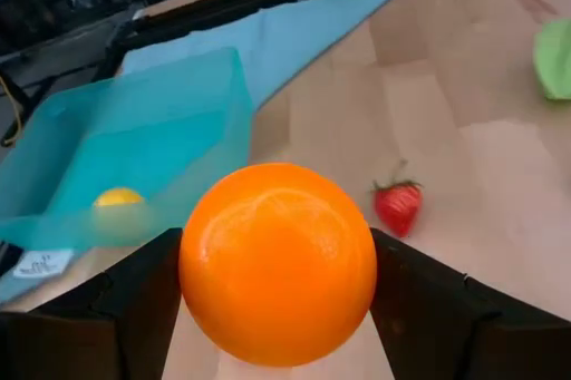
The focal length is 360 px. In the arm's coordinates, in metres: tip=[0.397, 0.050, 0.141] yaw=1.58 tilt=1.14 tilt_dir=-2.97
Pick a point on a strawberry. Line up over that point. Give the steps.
Strawberry: at (397, 206)
Spot straight below the gripper: (275, 245)
Offset right in the image ≈ 0.055 m
Offset up in the image ≈ 0.089 m
Image right, in the arm's axes = (cos(yaw), sin(yaw)) = (cos(1.58), sin(1.58)) = (-0.009, 1.000)
Image up, in the arm's axes = (-sin(yaw), cos(yaw)) = (-1.000, -0.009)
Move = offset right × image right + offset up × image up = 0.055 × (-0.009, 1.000) + 0.089 × (-1.000, -0.009) = (-0.089, 0.054) m
Target = tip + move = (0.397, 0.050) + (-0.089, 0.054) = (0.308, 0.104) m
Distance to move = √((-0.089)² + 0.054²) = 0.104 m
Lined up already (within 0.02 m)? 0.104 ≥ 0.02, so no
